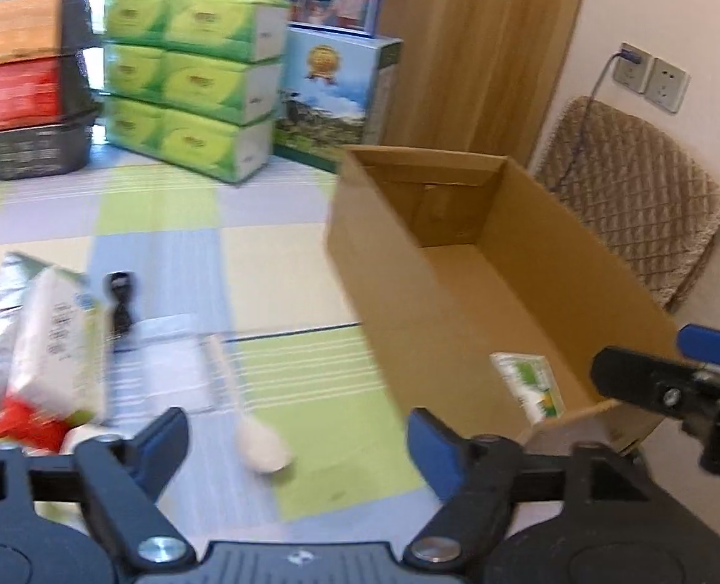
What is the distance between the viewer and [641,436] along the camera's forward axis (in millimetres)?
338

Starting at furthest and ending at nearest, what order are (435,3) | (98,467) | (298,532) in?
1. (435,3)
2. (298,532)
3. (98,467)

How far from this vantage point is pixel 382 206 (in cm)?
37.3

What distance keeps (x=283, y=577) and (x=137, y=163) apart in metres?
0.673

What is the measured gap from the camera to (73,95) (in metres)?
0.490

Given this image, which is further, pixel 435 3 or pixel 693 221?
pixel 435 3

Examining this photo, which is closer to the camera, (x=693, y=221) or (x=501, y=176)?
(x=501, y=176)

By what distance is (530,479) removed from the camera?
0.291 feet

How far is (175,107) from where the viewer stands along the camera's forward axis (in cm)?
55.6

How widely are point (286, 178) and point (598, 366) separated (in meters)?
0.550

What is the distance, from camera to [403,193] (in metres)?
0.510

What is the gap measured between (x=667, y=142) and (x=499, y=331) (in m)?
0.546

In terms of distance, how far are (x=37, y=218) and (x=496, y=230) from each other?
22.34 inches

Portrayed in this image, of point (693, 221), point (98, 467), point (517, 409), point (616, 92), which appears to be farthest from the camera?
point (616, 92)

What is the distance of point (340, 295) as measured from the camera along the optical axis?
1.570 feet

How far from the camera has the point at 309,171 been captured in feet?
2.220

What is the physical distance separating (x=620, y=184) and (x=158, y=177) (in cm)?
79.7

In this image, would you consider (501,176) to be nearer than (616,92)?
Yes

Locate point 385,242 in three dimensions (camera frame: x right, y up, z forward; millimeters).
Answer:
(21, 40, 375)

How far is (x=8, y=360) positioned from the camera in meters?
0.272

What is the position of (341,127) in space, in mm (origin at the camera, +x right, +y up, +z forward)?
(-22, 232, 632)

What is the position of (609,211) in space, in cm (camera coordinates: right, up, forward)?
(48.5, 15.4, 80.2)

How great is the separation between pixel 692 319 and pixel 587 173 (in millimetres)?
352
